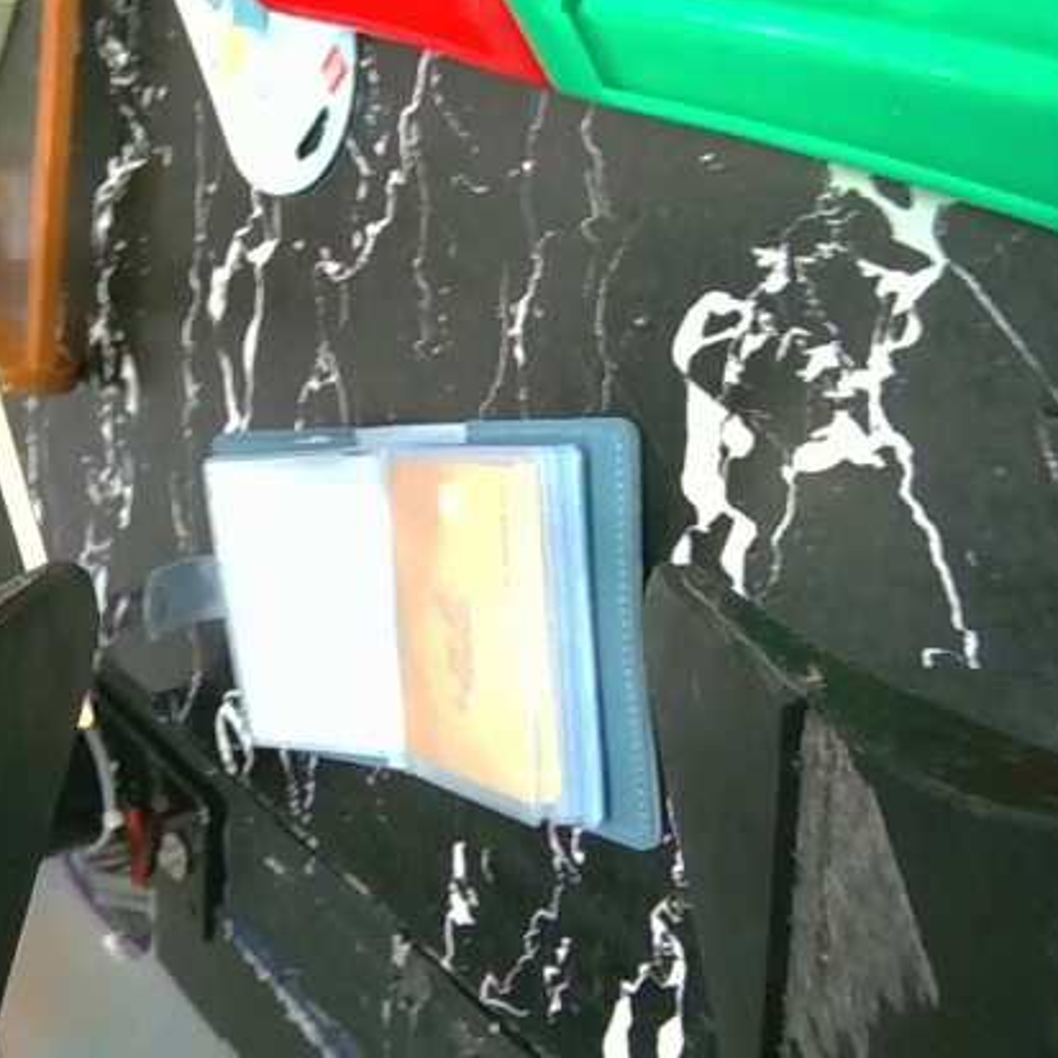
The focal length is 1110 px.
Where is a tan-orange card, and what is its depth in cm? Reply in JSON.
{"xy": [482, 718], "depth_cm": 28.7}
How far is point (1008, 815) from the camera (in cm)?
6.1
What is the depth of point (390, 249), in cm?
32.3
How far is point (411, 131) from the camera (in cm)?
31.1
